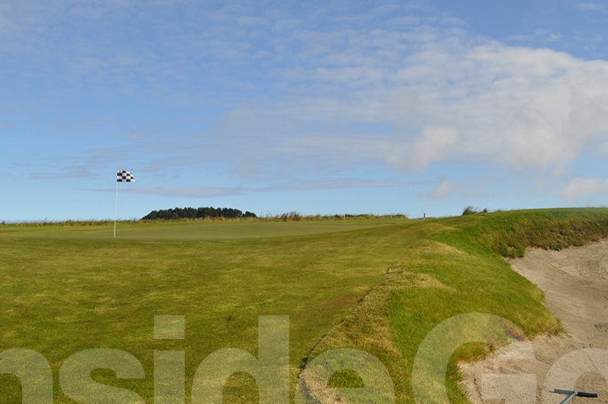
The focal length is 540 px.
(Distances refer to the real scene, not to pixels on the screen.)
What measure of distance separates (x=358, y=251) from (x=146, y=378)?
1198cm

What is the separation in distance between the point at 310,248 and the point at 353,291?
718cm

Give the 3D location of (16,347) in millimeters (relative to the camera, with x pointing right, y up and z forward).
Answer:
(-5170, -2619, 10132)

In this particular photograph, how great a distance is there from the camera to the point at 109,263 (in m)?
17.4

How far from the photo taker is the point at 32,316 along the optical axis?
1201 cm

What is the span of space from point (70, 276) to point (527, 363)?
480 inches

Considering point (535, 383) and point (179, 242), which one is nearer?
point (535, 383)

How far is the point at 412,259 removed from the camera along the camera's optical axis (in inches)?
693

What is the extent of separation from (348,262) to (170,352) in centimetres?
866

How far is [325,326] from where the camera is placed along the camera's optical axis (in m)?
11.0

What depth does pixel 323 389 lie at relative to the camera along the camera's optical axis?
27.2 ft

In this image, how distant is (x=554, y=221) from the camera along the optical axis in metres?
27.8

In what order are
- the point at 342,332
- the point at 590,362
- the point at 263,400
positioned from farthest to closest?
the point at 590,362
the point at 342,332
the point at 263,400

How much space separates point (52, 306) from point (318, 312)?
6.13m

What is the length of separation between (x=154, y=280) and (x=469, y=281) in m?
8.99

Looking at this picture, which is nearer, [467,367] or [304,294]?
[467,367]

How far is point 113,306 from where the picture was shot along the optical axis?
12.8 meters

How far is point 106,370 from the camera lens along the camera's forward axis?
8960 mm

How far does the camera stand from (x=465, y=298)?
13958mm

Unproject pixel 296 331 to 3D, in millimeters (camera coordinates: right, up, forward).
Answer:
(-142, -2551, 10709)

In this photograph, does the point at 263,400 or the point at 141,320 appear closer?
the point at 263,400

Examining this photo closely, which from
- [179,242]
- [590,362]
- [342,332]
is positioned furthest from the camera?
[179,242]

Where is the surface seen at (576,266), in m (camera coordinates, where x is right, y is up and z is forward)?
(12.57, -2.98, 24.17)
